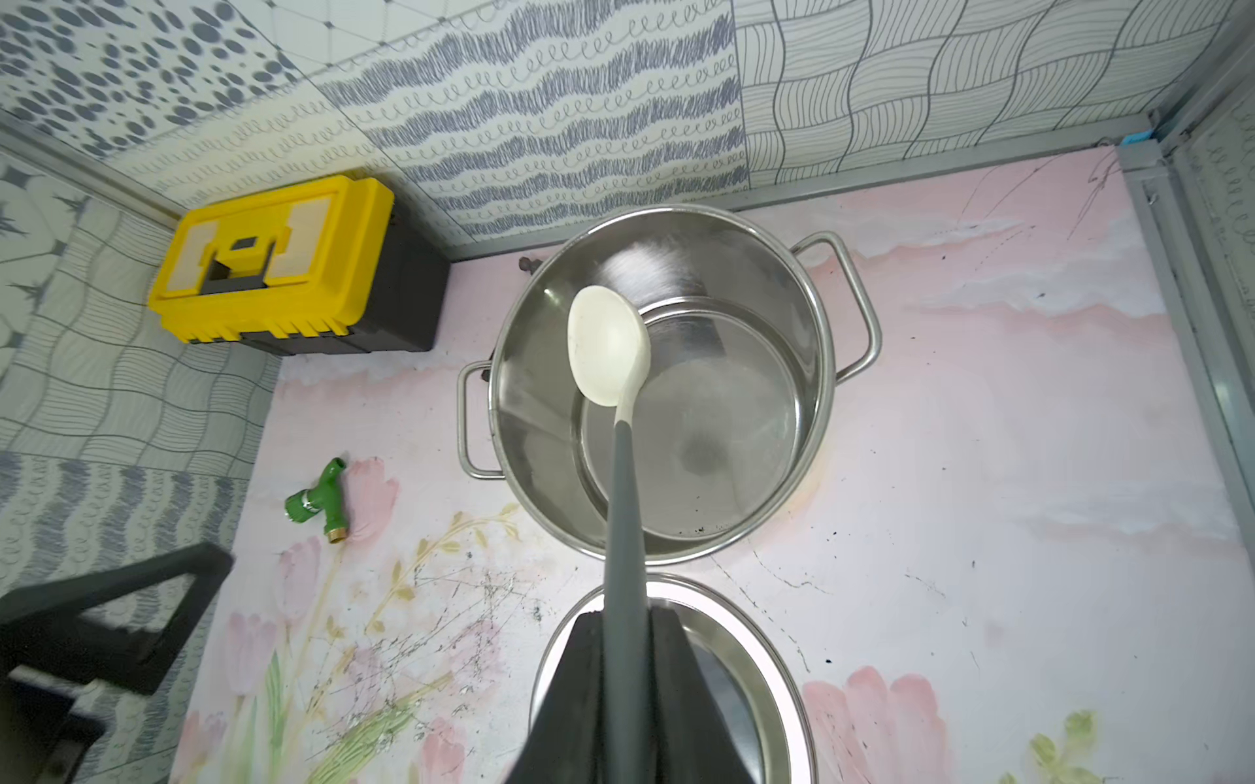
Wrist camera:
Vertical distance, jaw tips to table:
36.5cm.
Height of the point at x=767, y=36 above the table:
16.3cm.
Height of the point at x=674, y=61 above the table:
16.5cm.
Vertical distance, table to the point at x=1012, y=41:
9.6cm.
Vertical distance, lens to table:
46.5cm.
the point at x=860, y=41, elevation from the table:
13.4cm.
